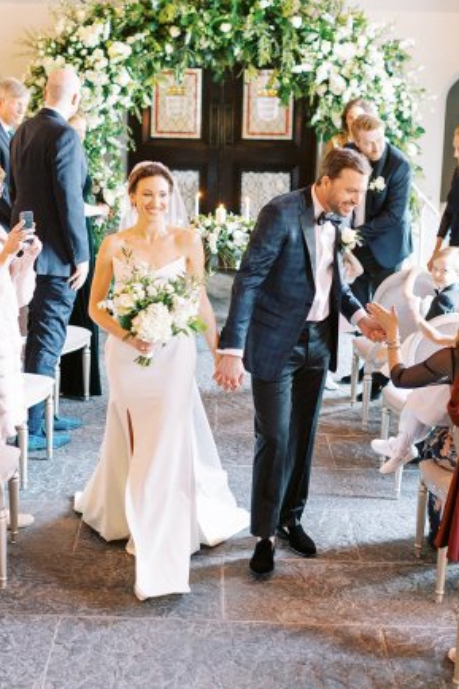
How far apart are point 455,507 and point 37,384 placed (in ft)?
8.93

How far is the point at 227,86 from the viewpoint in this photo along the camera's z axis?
11.9m

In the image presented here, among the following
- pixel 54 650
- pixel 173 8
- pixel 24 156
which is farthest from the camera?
pixel 173 8

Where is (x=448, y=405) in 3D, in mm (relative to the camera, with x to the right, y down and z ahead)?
(844, 235, 4225)

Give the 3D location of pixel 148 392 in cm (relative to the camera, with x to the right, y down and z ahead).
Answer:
(-38, 23, 507)

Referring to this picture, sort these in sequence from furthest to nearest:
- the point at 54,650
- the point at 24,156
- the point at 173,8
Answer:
the point at 173,8 → the point at 24,156 → the point at 54,650

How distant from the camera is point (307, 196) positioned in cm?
487

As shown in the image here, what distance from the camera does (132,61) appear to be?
10.2 metres

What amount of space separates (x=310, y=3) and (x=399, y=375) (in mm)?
6834

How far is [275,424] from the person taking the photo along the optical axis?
5.00 metres

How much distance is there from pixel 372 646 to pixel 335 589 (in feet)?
1.74

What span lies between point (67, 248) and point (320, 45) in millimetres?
4668

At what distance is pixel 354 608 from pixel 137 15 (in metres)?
7.00

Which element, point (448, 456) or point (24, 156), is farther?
point (24, 156)

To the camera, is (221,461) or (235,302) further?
(221,461)

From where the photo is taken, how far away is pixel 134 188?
5049 millimetres

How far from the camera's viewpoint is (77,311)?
24.7 feet

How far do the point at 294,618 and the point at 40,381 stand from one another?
2.18m

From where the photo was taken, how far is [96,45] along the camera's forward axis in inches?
394

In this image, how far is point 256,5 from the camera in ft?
33.6

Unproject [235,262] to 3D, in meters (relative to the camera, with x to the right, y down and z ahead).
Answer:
(0.05, -0.69, 9.14)

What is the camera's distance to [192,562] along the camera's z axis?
17.4 ft

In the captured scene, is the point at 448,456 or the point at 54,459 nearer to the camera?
the point at 448,456
